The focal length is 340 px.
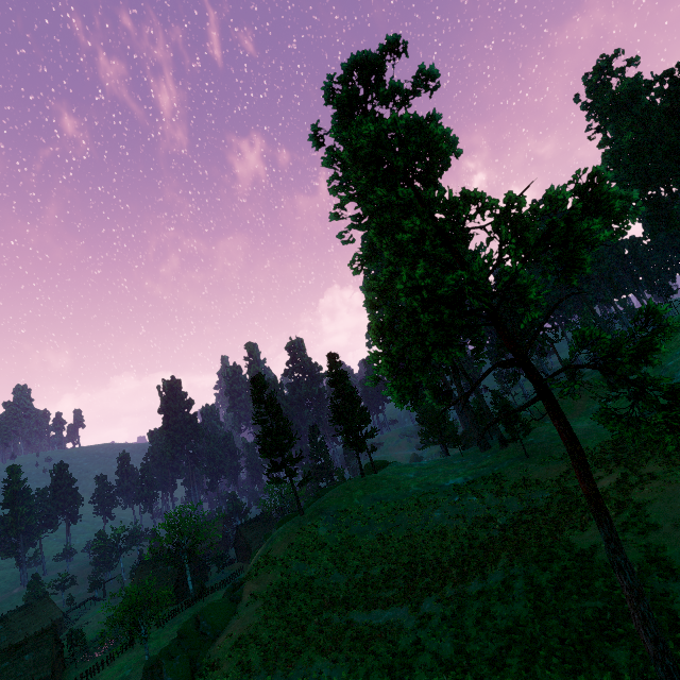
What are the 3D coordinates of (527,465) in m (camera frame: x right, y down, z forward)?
(18.17, 12.20, 32.94)

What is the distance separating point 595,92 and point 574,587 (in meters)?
74.9

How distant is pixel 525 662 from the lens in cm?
1375

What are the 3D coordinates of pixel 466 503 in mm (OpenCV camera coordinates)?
(11536, 14818, 30891)

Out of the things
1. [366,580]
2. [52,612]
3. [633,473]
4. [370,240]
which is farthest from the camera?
[52,612]

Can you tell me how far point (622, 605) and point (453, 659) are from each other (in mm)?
7538

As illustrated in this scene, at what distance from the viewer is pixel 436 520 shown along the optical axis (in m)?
30.5

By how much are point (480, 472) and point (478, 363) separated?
2717 centimetres

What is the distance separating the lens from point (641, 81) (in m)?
53.3

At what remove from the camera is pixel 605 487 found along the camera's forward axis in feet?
75.1

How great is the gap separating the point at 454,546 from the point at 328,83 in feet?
99.1

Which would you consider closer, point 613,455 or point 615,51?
point 613,455

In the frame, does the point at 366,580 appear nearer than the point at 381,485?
Yes

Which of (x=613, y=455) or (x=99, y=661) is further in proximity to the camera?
(x=99, y=661)

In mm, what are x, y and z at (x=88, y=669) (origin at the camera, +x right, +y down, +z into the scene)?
(-38385, 50396, 51938)

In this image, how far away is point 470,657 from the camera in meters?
15.2

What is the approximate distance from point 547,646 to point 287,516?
104 feet

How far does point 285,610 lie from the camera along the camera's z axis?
24.7 m

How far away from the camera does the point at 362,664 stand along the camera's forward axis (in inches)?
717

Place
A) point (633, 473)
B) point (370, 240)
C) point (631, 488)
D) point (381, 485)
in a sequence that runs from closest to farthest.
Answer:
point (370, 240) → point (631, 488) → point (633, 473) → point (381, 485)

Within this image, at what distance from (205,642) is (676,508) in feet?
101

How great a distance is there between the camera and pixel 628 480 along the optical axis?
2181 centimetres

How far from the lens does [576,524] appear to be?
2009cm
